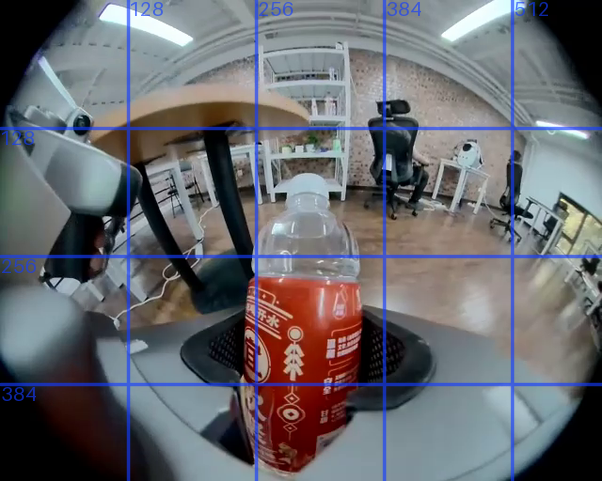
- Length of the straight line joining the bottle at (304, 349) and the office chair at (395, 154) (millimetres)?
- 1666 mm
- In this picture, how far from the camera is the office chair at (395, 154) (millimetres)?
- 1132 mm
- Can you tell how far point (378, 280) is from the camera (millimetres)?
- 739 mm
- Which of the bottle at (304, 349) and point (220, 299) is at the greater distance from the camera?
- point (220, 299)
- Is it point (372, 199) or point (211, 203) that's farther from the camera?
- point (211, 203)
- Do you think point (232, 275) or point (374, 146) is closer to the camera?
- point (232, 275)
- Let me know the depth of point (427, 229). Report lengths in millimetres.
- 1177 mm
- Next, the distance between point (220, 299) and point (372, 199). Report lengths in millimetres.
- 1827 mm
